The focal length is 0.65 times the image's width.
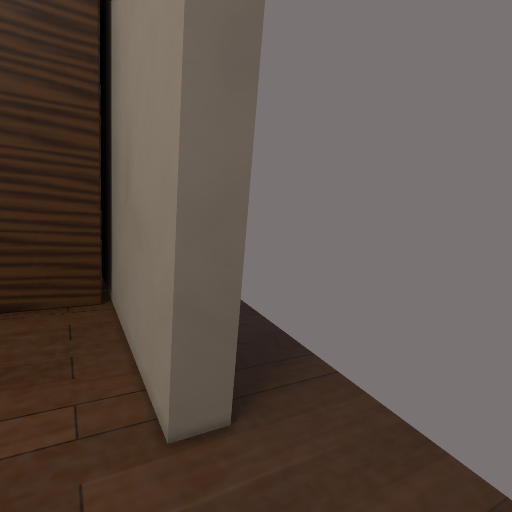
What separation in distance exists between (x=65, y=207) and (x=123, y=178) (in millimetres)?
384

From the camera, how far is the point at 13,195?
139.5cm

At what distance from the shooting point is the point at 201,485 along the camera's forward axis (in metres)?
0.737

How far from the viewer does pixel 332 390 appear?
1.127 meters

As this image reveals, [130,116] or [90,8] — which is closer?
[130,116]

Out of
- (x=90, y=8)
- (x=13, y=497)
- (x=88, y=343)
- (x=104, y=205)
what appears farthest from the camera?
(x=104, y=205)

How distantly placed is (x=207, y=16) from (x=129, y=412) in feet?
3.180

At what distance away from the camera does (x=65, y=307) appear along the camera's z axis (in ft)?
5.208

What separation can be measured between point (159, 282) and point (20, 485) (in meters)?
0.496

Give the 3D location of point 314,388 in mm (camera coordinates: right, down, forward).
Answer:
(193, 437, 1129)

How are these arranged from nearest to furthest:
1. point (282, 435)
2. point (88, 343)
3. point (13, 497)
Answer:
1. point (13, 497)
2. point (282, 435)
3. point (88, 343)

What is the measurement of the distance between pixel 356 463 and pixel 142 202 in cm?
90.2

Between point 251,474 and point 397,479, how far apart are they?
1.120ft

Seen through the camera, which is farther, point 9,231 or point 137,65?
point 9,231

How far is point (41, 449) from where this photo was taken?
2.602ft

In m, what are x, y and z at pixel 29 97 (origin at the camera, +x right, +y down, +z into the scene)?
(-0.891, -0.624, 1.349)

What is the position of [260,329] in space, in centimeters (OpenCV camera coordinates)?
(2.0, 33.2, 154.6)

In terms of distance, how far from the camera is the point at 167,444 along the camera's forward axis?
841 mm

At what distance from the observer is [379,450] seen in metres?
0.883

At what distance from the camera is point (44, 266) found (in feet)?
4.940

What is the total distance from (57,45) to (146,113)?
2.545ft

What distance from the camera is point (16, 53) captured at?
1.300 metres

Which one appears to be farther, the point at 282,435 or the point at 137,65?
the point at 137,65
